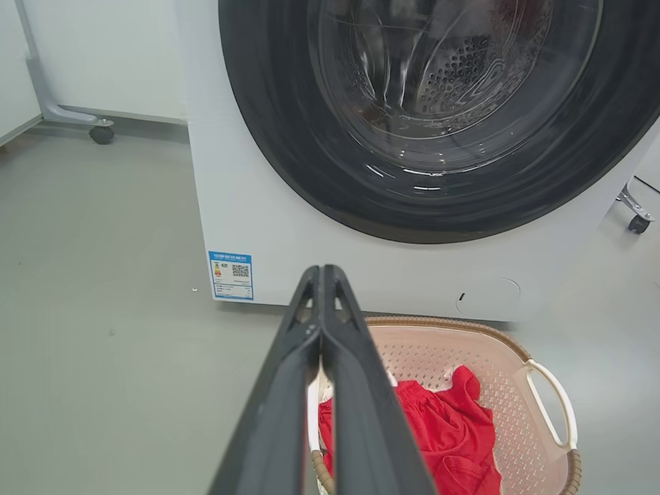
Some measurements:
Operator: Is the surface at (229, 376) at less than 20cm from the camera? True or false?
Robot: false
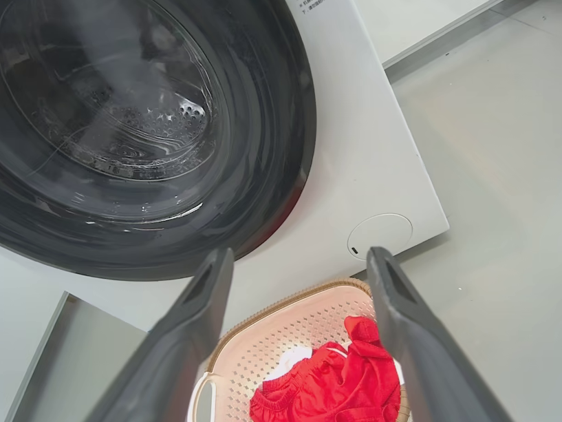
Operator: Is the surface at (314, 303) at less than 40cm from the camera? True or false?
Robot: false
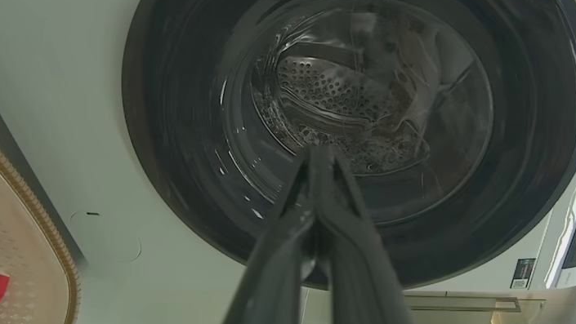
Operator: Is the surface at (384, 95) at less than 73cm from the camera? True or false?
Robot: true
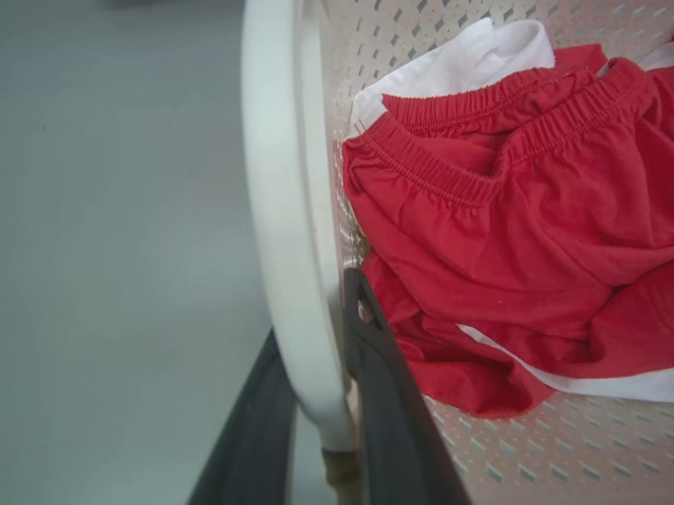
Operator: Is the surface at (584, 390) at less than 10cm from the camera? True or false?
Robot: false
